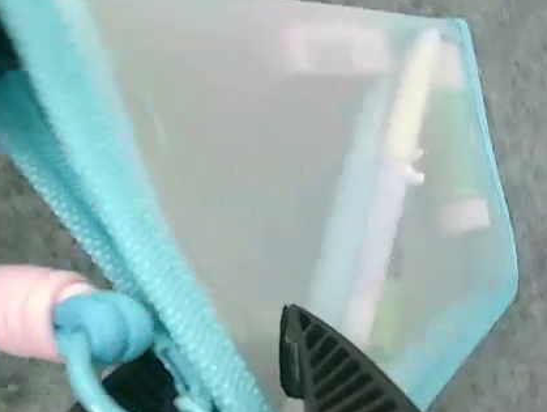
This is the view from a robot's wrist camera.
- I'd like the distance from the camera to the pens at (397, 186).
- 24.2 centimetres.
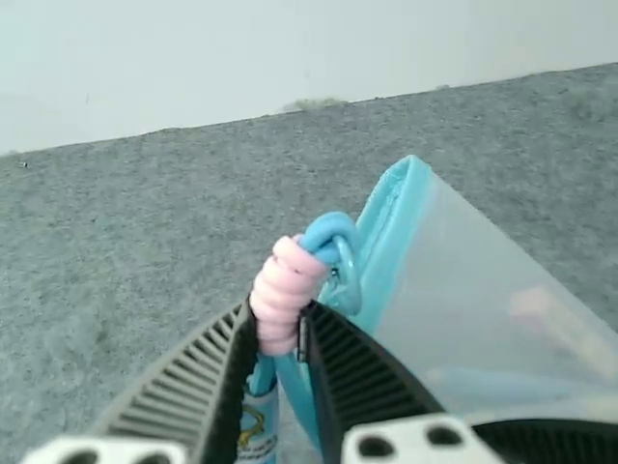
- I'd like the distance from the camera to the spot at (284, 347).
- 11.9 centimetres.
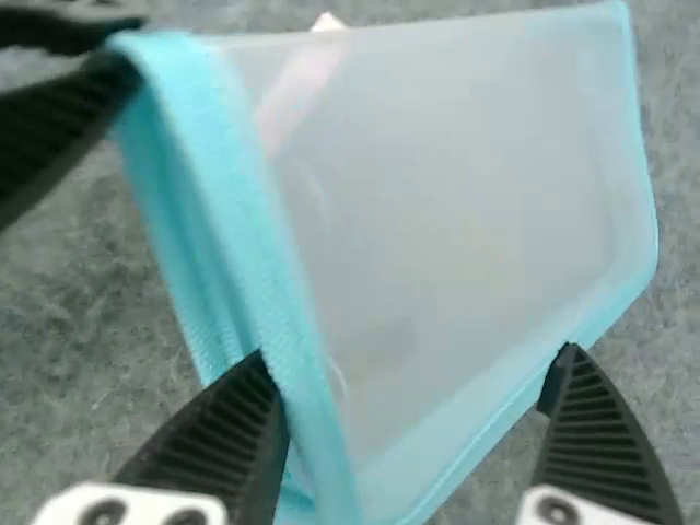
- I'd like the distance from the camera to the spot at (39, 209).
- 20.2 centimetres.
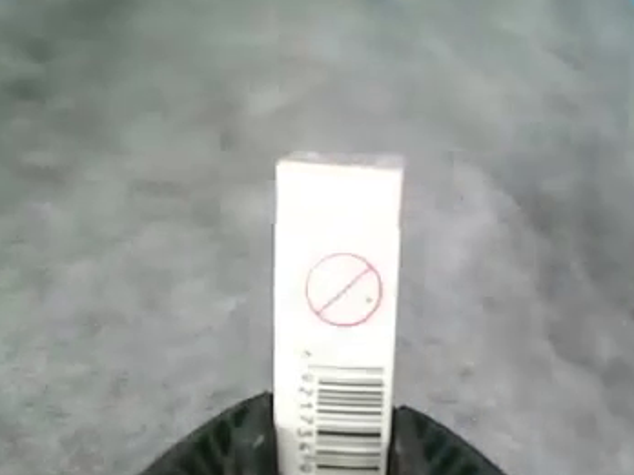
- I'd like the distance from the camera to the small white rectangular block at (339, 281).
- 12.5 centimetres.
